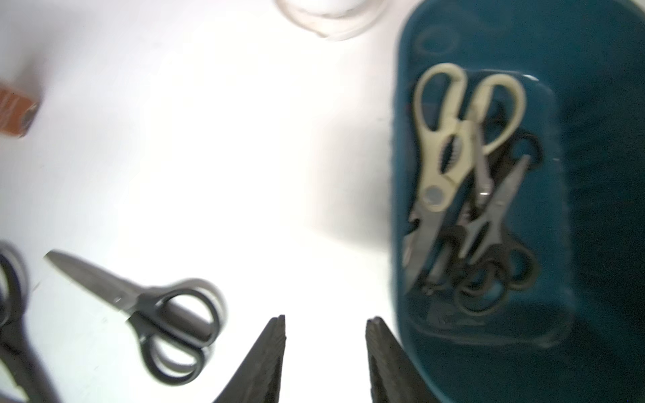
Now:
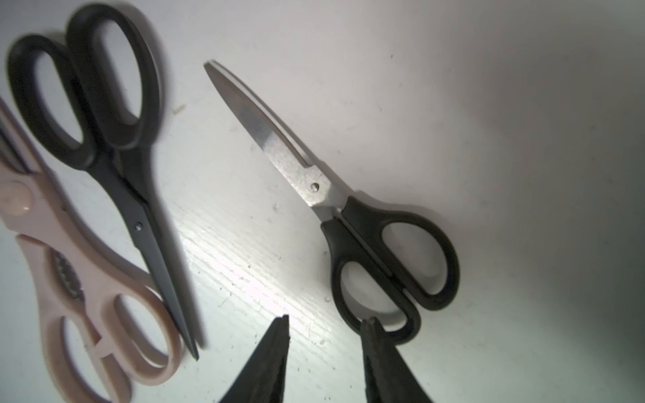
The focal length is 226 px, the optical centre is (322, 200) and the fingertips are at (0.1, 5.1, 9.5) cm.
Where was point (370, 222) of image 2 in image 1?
[154, 305]
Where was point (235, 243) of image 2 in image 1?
[85, 356]
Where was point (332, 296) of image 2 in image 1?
[147, 367]
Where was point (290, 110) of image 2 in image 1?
[99, 258]
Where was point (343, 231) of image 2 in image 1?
[140, 319]
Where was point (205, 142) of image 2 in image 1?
[54, 299]
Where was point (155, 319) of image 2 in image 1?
out of view
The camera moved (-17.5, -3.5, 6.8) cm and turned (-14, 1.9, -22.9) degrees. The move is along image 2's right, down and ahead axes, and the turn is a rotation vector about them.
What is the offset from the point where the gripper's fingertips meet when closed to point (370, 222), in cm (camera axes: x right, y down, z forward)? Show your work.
Match in image 1: (154, 305)
Lens distortion: small
Without the rotation = (154, 305) rotated by (14, -1.9, 22.9) degrees = (133, 175)
Parallax in x = 133 - 370 = -237 px
Pixels from centre = 133 - 322 = -189 px
Depth = (focal length * move right - pixels from centre * move ahead) / parallax = (226 * (-17.5) - (-189) * 6.8) / (-237) = (-3955 - (-1285.2)) / (-237) = -2669.8 / (-237) = 11.3 cm
Right of the camera = (x - centre x) * depth / focal length = (370 - 322) * 11.3 / 226 = 2.4 cm
Down from the camera = (y - centre y) * depth / focal length = (222 - 200) * 11.3 / 226 = 1.1 cm
Offset = (right, down, depth) - fingertips = (2.4, 1.1, 11.3) - (0.1, 5.1, 9.5) = (2.3, -4.0, 1.8) cm
If I closed now, would that point be between the fingertips? no
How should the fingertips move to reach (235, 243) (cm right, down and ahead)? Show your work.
Match in image 1: (85, 356)
Lens distortion: small
Without the rotation = (85, 356) rotated by (14, -1.9, 22.9) degrees = (58, 194)
Parallax in x = 58 - 235 = -177 px
Pixels from centre = 58 - 322 = -264 px
Depth = (focal length * move right - pixels from centre * move ahead) / parallax = (226 * (-17.5) - (-264) * 6.8) / (-177) = (-3955 - (-1795.2)) / (-177) = -2159.8 / (-177) = 12.2 cm
Right of the camera = (x - centre x) * depth / focal length = (235 - 322) * 12.2 / 226 = -4.7 cm
Down from the camera = (y - centre y) * depth / focal length = (243 - 200) * 12.2 / 226 = 2.3 cm
Offset = (right, down, depth) - fingertips = (-4.7, 2.3, 12.2) - (0.1, 5.1, 9.5) = (-4.8, -2.8, 2.7) cm
If I closed now, would that point be between the fingertips? no
